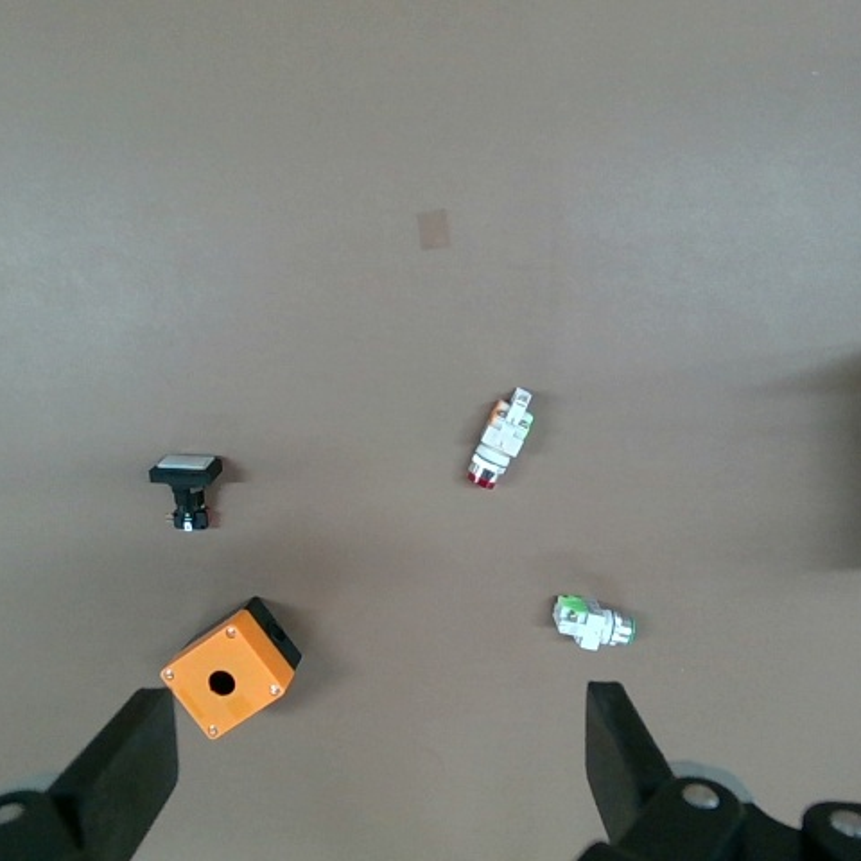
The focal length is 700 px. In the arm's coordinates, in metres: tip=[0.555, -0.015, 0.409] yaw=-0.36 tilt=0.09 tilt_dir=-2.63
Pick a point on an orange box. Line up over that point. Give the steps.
Orange box: at (234, 671)
Going straight down, the gripper lands at: (446, 434)
Gap right in the image ≈ -0.168 m
Gap up in the image ≈ -0.178 m
Image right, in the arm's axes = (cos(yaw), sin(yaw)) = (cos(-0.36), sin(-0.36)) = (0.936, -0.352)
Image up, in the arm's axes = (-sin(yaw), cos(yaw)) = (0.352, 0.936)
Move = gap right × image right + gap up × image up = -0.168 × (0.936, -0.352) + (-0.178) × (0.352, 0.936) = (-0.220, -0.107) m
New position = tip + move = (0.555, -0.015) + (-0.220, -0.107) = (0.335, -0.122) m
Distance to move = √((-0.220)² + (-0.107)²) = 0.245 m
Lined up before the move (within 0.02 m)? 0.245 ≥ 0.02, so no
